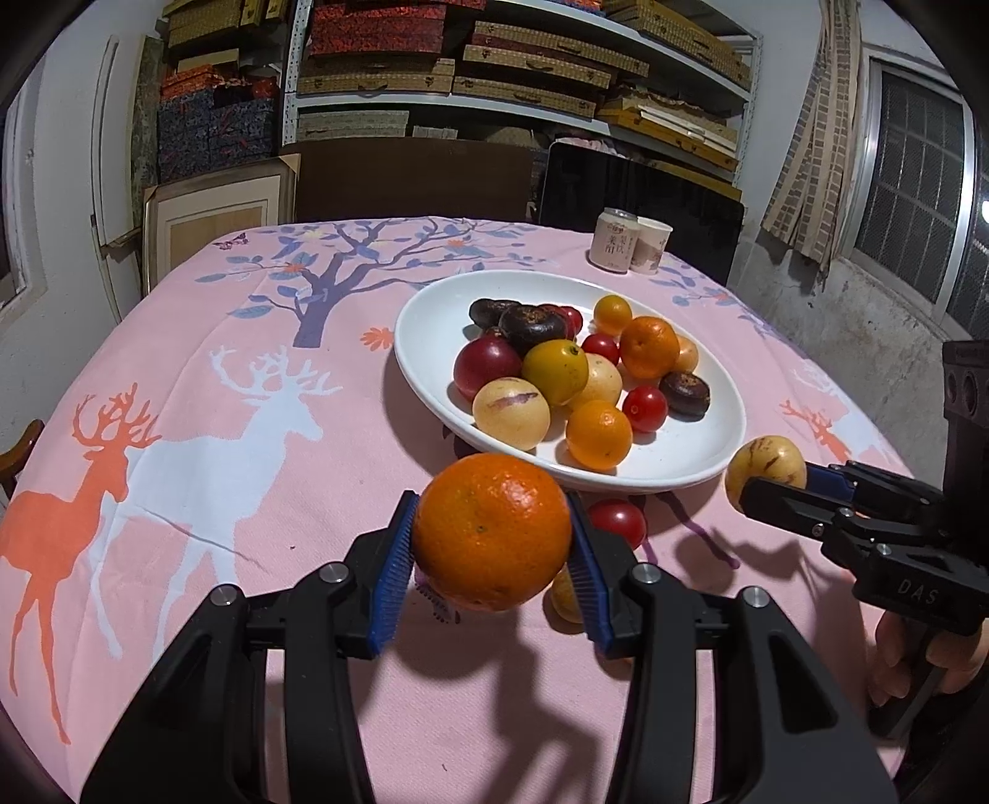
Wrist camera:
(1) If the large orange at (492,520) were perfectly sharp in this shot, would any blur on the dark wrinkled fruit at (688,394) come from it being behind the focus or in front of the focus?
Solution: Behind the focus
(2) After rotating the image 180 degrees, would the large orange at (492,520) be shown lower than the dark wrinkled fruit at (688,394)?
Solution: No
(3) From the camera's view, which of the two is not the rightmost: the dark wrinkled fruit at (688,394) or the large orange at (492,520)?
Solution: The large orange
(4) Does hugging the left side of the frame give less or more clearance from the dark wrinkled fruit at (688,394) than hugging the right side?
Solution: More
(5) Trimming the image upward from its lower edge, which of the dark wrinkled fruit at (688,394) or the large orange at (492,520) is the first to be trimmed off?
Solution: The large orange
